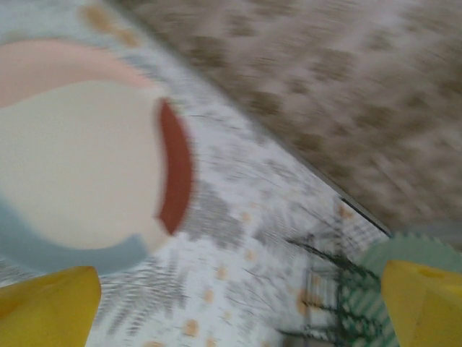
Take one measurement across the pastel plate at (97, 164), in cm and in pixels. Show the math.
Actual size ≈ 24.7 cm
Edge pixels: (96, 49), (96, 267)
Apparent size = 267 - 49 = 218 px
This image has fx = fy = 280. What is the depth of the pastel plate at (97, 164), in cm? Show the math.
Depth = focal length * actual size / apparent size = 280 * 24.7 / 218 = 31.7 cm
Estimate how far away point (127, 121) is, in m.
0.341
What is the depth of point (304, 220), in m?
0.560
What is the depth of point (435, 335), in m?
0.070
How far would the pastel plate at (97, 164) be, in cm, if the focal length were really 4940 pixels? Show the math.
Depth = focal length * actual size / apparent size = 4940 * 24.7 / 218 = 559.7 cm
